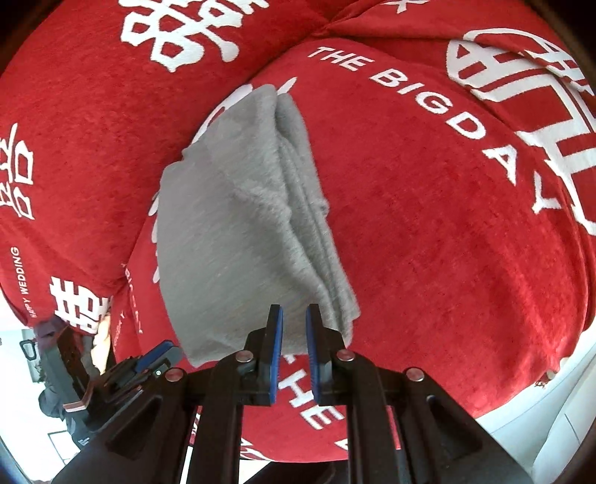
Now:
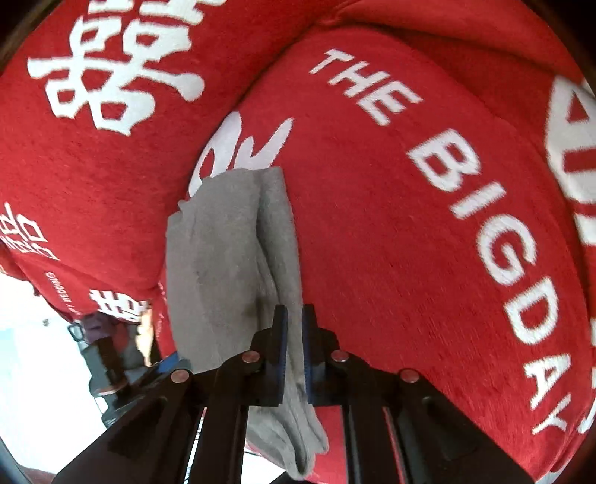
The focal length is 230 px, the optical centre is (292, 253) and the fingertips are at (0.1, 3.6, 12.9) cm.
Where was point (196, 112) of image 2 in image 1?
[225, 71]
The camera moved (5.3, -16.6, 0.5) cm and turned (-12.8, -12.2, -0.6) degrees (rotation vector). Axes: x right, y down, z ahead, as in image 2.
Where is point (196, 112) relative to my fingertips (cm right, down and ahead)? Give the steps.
In image 1: (225, 71)
Lens distortion: too large to triangulate
Estimated depth ≈ 19.4 cm
Right of the camera ≈ -10.2 cm
Down from the camera ≈ -15.0 cm
From the fingertips = (right, down, depth) - fingertips = (-10.2, -15.0, 19.4) - (0.1, 3.6, 12.9) = (-10.3, -18.6, 6.5) cm
Is that point where the fingertips would close? no
